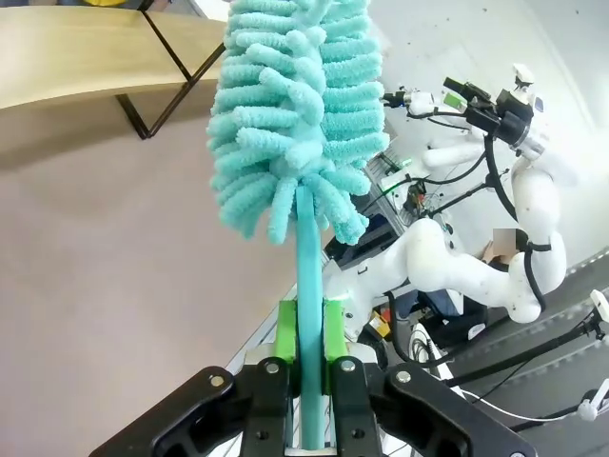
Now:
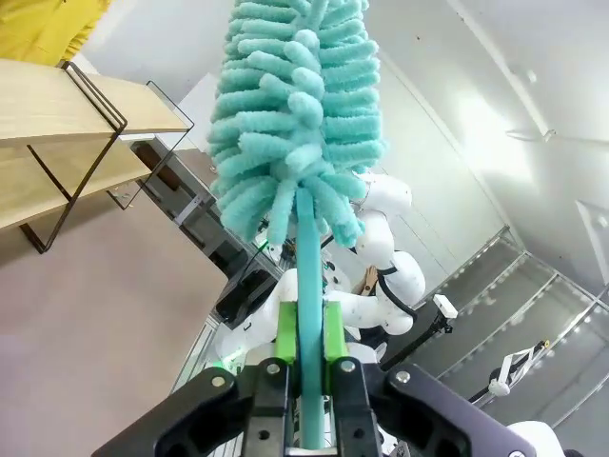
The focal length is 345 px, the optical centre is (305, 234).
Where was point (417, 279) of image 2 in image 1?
[561, 265]
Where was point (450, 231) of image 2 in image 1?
[572, 226]
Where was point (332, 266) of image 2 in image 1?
[450, 229]
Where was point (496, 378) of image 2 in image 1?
[589, 399]
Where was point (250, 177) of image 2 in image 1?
moved
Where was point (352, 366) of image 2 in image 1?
on the gripper
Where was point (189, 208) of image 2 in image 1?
hidden
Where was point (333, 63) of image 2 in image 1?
moved
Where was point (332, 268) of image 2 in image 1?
[450, 232]
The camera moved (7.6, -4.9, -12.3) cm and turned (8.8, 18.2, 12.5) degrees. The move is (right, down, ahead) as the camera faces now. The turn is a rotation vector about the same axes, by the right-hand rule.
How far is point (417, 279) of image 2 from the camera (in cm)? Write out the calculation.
Match in image 1: (561, 265)
Lens distortion: too large to triangulate
Depth by eye ≈ 94.8 cm
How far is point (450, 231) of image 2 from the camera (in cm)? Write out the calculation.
Match in image 1: (572, 226)
Lens distortion: too large to triangulate
Depth by eye ≈ 382.8 cm
